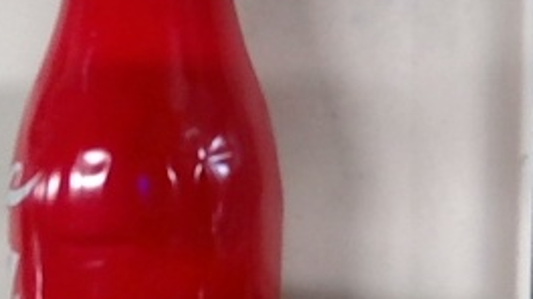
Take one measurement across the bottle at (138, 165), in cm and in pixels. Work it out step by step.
True size ≈ 4.7 cm
Edge pixels: (13, 165), (275, 165)
Size in pixels = 275 - 13 = 262 px
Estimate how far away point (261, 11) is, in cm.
17.8
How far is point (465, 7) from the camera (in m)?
0.17
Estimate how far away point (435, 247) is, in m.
0.18
